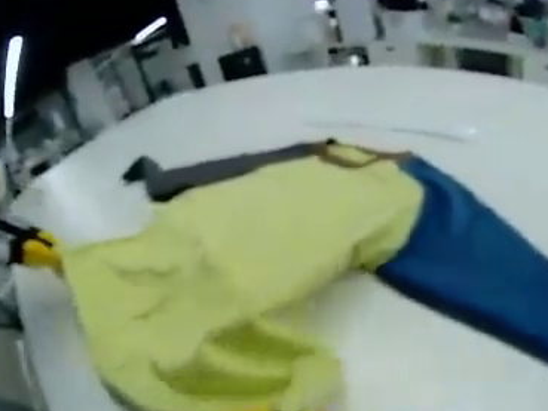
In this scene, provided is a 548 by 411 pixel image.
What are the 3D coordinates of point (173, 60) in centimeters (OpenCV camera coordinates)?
(-176.5, -268.5, 496.0)

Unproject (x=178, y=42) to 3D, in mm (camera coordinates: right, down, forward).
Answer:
(-1043, -1891, 3061)

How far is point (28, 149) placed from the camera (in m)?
4.156

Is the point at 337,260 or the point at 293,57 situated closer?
the point at 337,260

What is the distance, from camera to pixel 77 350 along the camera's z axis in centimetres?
24.0

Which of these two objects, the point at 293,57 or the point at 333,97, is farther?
the point at 293,57

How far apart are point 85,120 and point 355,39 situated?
4.813 meters

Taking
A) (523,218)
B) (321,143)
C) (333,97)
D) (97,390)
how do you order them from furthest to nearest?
(333,97) > (321,143) > (523,218) > (97,390)

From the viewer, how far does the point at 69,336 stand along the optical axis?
0.261m

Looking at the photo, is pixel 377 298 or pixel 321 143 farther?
pixel 321 143

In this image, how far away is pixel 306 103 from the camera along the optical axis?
72.9cm

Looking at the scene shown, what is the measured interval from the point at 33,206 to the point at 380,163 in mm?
1063

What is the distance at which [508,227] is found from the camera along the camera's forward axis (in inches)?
8.92

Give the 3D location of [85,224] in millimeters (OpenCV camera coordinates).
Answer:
(-350, 20, 505)

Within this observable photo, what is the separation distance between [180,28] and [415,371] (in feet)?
12.065

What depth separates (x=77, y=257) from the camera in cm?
28.7

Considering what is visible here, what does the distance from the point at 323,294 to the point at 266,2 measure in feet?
10.011

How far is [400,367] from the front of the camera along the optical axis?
6.30 inches

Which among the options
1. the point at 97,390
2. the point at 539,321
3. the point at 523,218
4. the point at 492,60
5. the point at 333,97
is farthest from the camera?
the point at 492,60

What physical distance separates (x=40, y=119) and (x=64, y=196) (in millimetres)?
5198

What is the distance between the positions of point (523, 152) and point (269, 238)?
380mm

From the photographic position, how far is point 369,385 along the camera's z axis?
0.512 feet

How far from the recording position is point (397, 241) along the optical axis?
0.793 feet
